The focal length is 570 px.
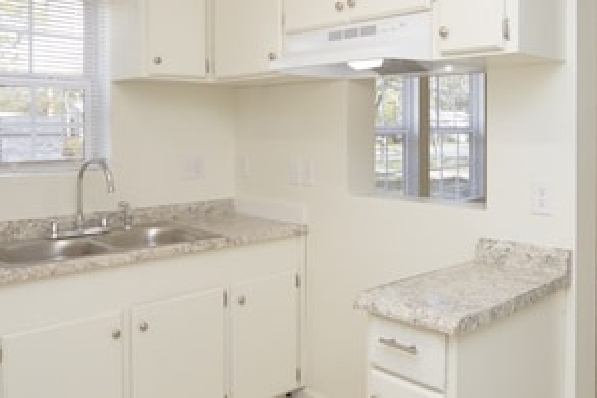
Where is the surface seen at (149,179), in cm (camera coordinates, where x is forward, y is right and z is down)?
(331, -76, -12)

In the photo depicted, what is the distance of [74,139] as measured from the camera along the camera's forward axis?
3.18 metres

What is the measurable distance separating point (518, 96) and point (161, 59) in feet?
5.77

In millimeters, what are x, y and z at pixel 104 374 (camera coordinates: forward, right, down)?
(2594, -728, 677)

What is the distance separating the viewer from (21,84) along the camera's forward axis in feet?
9.86

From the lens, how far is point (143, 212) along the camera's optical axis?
10.8 ft

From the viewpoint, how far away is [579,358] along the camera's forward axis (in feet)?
6.54

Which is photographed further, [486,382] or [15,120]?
[15,120]

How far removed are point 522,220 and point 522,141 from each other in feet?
0.98

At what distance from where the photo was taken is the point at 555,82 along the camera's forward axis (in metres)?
1.89

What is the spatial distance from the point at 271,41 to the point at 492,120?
111 cm

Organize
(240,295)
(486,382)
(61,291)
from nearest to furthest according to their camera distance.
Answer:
(486,382) → (61,291) → (240,295)

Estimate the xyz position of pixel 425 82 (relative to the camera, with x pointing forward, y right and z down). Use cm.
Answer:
(442, 102, -94)

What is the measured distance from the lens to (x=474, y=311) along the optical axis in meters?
1.61

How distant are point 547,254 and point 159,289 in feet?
5.36

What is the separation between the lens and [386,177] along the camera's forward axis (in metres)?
4.27

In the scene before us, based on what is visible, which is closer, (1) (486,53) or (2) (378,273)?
(1) (486,53)

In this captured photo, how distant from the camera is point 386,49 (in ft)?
6.75

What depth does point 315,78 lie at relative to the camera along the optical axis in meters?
2.86

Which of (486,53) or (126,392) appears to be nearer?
(486,53)

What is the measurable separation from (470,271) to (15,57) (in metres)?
2.34

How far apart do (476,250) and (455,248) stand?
12cm

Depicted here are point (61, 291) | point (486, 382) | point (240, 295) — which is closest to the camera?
point (486, 382)
